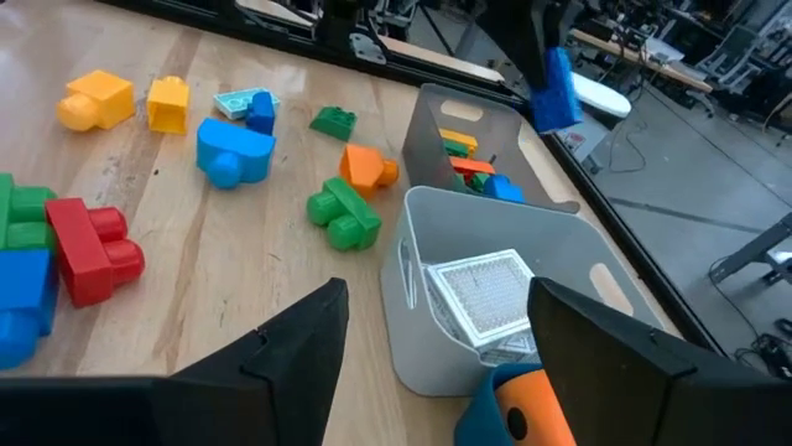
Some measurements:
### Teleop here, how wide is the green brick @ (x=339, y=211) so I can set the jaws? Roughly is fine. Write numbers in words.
Four centimetres.

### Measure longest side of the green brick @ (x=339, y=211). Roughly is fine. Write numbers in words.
Six centimetres.

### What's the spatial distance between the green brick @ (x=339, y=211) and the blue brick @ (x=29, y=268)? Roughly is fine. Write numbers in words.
Twenty centimetres.

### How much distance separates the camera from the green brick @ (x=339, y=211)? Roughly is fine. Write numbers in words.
Thirty-five centimetres.

